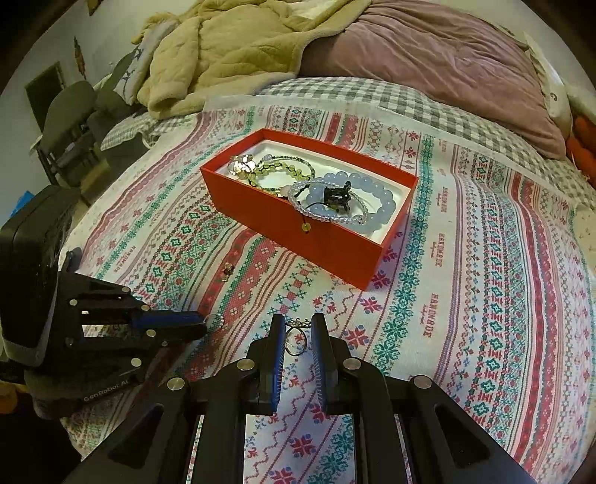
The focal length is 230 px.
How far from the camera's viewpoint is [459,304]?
0.492 feet

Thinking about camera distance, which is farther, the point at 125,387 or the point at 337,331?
the point at 337,331

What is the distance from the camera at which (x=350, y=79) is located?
378mm

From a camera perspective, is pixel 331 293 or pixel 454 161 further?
pixel 454 161

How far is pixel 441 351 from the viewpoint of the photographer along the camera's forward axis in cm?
13.2

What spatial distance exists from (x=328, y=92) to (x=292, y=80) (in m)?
0.155

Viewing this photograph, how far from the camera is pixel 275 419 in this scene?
123 mm

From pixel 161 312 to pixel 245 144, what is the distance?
185 mm

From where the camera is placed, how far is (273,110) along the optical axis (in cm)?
33.1

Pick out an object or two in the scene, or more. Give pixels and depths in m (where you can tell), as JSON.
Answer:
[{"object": "chair", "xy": [67, 127]}, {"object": "ornate-topped ring", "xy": [296, 341]}, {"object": "silver ring", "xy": [215, 319]}, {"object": "red jewelry box", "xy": [317, 238], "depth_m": 0.160}, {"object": "patterned bedspread", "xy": [466, 298], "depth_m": 0.151}]

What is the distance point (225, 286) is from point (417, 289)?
15.6cm

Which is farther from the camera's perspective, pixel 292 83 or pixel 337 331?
pixel 292 83

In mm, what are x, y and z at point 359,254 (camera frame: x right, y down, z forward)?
(39, -5, 143)

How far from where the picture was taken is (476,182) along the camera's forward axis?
241 mm

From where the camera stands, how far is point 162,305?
0.176m

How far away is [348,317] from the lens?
158mm

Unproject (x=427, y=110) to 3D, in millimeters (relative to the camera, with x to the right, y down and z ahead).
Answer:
(222, -263, 288)

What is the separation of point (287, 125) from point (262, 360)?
0.365 m
